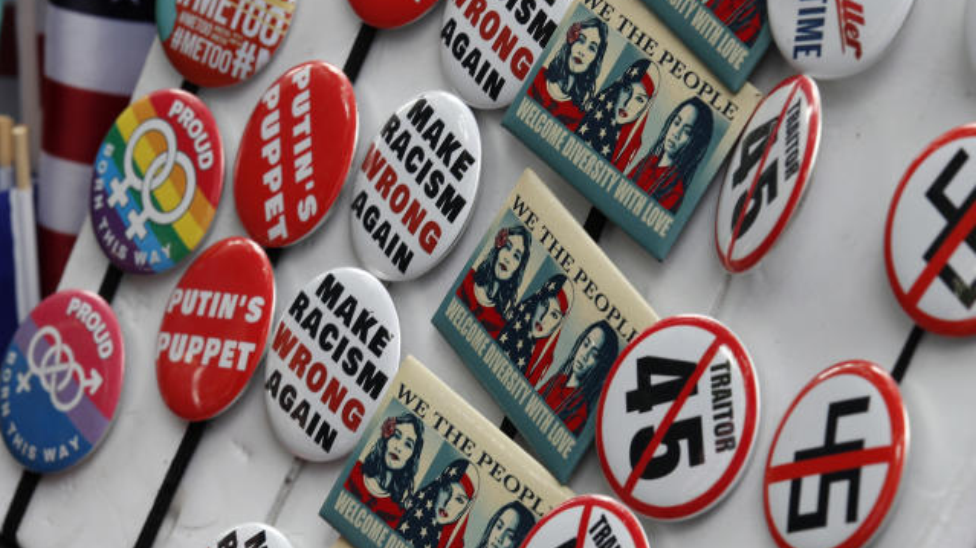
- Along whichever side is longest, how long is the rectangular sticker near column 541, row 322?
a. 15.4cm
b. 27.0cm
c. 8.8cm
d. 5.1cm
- c
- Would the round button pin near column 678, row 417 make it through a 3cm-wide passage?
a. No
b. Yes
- a
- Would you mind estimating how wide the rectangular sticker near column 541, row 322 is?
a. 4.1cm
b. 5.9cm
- b
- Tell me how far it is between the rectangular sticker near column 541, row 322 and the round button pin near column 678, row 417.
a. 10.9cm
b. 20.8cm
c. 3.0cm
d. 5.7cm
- d
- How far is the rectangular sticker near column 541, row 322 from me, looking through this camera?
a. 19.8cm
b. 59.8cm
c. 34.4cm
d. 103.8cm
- b
